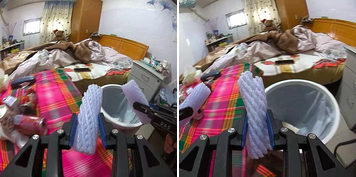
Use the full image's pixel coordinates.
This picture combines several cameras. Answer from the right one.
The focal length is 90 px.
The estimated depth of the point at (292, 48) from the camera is 843 millimeters.
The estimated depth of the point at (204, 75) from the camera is 452 millimeters.
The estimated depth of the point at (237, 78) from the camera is 395 millimeters.
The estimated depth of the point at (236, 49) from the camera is 742 millimeters.
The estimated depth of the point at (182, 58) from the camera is 1177 millimeters.
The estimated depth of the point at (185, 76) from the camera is 425 millimeters.
